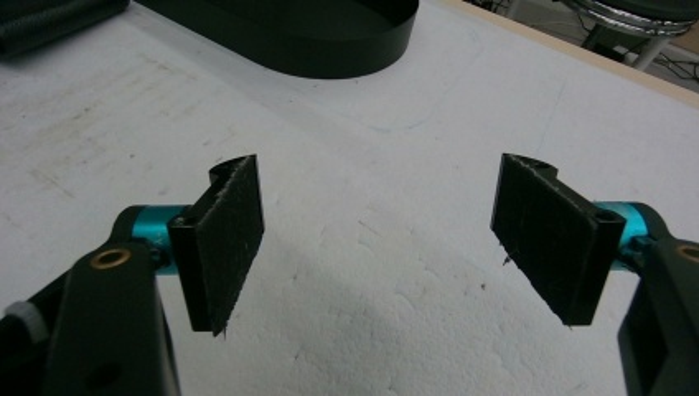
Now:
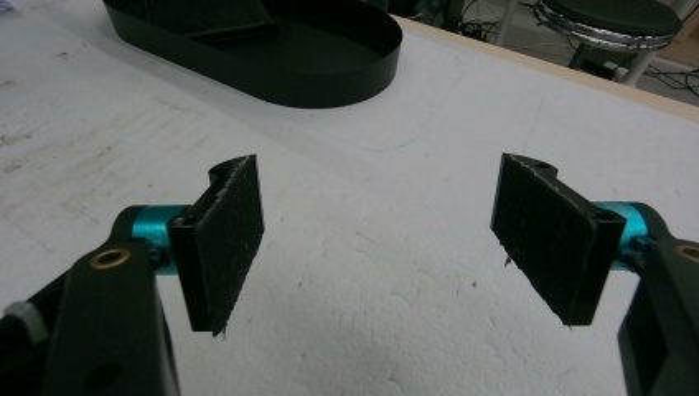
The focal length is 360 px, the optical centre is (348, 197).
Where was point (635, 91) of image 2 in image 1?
[655, 80]
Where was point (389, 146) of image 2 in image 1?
[398, 126]
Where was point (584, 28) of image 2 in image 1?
[602, 8]
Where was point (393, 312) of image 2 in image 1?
[395, 313]
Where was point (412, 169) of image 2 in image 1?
[422, 153]
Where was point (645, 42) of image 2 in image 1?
[663, 27]
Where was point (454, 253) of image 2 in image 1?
[463, 250]
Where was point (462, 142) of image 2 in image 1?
[476, 127]
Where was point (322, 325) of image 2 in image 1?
[317, 325]
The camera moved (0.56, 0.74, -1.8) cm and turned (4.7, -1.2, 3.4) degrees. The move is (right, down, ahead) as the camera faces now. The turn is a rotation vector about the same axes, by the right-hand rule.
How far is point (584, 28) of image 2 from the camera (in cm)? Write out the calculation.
Same point in image 1: (602, 8)
Lens distortion: small
Corrected for the turn = (602, 8) rotated by (-4.7, 1.2, -3.4) degrees = (592, 27)
Disparity in x = 592 - 584 = 8 px, too small to triangulate
Depth: about 81.3 cm
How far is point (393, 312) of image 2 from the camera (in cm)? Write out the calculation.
Same point in image 1: (395, 313)
Lens distortion: small
Corrected for the turn = (395, 313) rotated by (-4.7, 1.2, -3.4) degrees = (412, 344)
Disparity in y = 344 - 312 = 32 px
Pixels from centre = 344 - 197 = 147 px
Depth = (focal length * move down - pixels from centre * move ahead) / disparity = (360 * 0.74 - 147 * (-1.8)) / 32 = (266.4 - (-264.6)) / 32 = 531 / 32 = 16.6 cm
